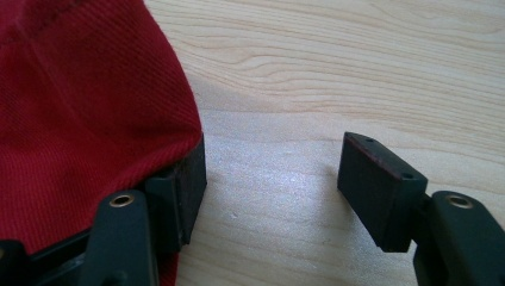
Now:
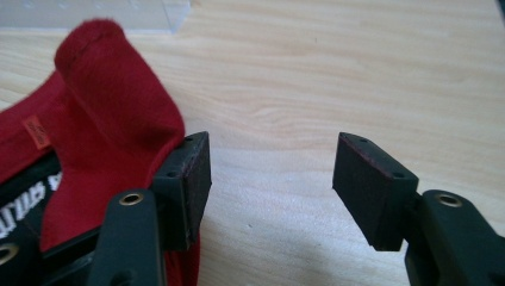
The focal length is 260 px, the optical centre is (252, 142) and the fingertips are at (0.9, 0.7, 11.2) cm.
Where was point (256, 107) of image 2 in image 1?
[243, 57]
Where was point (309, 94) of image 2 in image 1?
[311, 42]
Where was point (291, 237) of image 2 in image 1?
[290, 230]
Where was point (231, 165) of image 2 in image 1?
[210, 131]
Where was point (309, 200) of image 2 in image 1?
[313, 180]
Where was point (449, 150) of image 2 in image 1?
[487, 117]
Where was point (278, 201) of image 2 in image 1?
[272, 182]
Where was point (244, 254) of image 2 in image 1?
[228, 254]
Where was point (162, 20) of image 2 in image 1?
out of view
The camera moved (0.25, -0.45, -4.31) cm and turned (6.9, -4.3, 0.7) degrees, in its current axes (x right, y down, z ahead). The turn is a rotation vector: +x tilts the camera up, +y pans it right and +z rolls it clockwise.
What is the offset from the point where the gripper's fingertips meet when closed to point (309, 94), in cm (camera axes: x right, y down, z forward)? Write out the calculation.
In image 1: (311, 42)
Lens distortion: small
Without the rotation = (311, 42) rotated by (-6.9, 4.3, -0.7) degrees = (328, 74)
Shift in y = 74 − 94 = -20 px
Pixels from centre = 74 − 142 = -68 px
Depth = (focal length × move down − pixels from centre × move ahead) / shift = (260 × (-0.45) − (-68) × (-4.31)) / (-20) = (-117 − 293.08) / (-20) = -410.08 / (-20) = 20.5 cm
Right of the camera = (x − centre x) × depth / focal length = (309 − 252) × 20.5 / 260 = 4.5 cm
Down from the camera = (y − centre y) × depth / focal length = (94 − 142) × 20.5 / 260 = -3.8 cm
From the fingertips = (right, down, depth) − fingertips = (4.5, -3.8, 20.5) − (0.9, 0.7, 11.2) = (3.6, -4.5, 9.3) cm
Between the fingers? no
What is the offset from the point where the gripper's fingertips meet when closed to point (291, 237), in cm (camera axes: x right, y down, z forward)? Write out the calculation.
In image 1: (290, 230)
Lens distortion: small
Without the rotation = (290, 230) rotated by (-6.9, 4.3, -0.7) degrees = (314, 268)
Shift in y = 268 − 237 = 31 px
Pixels from centre = 268 − 142 = 126 px
Depth = (focal length × move down − pixels from centre × move ahead) / shift = (260 × (-0.45) − 126 × (-4.31)) / 31 = (-117 − (-543.06)) / 31 = 426.06 / 31 = 13.7 cm
Right of the camera = (x − centre x) × depth / focal length = (291 − 252) × 13.7 / 260 = 2.1 cm
Down from the camera = (y − centre y) × depth / focal length = (237 − 142) × 13.7 / 260 = 5.0 cm
From the fingertips = (right, down, depth) − fingertips = (2.1, 5.0, 13.7) − (0.9, 0.7, 11.2) = (1.2, 4.3, 2.5) cm
Between the fingers? no
